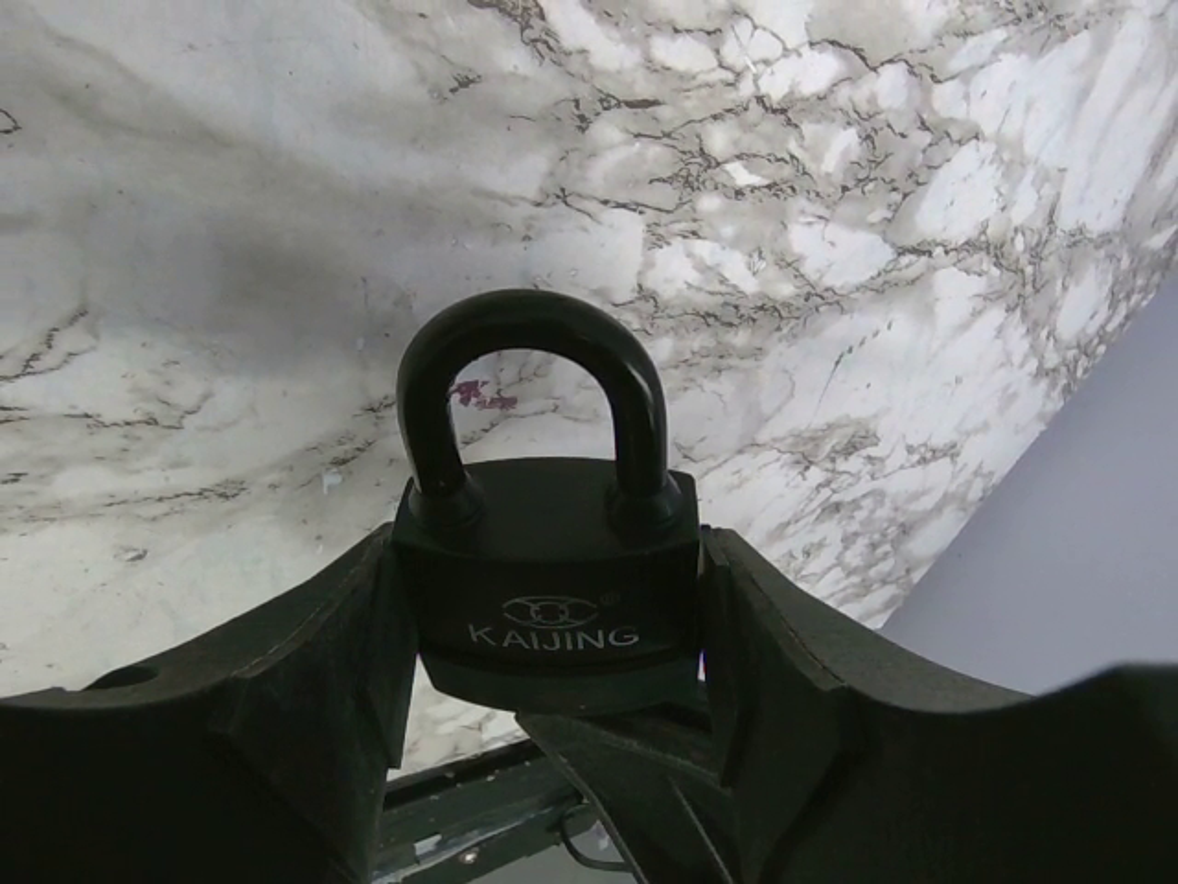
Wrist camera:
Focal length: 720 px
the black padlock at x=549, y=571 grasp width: 5.1 centimeters
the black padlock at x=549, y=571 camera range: 11.8 centimeters
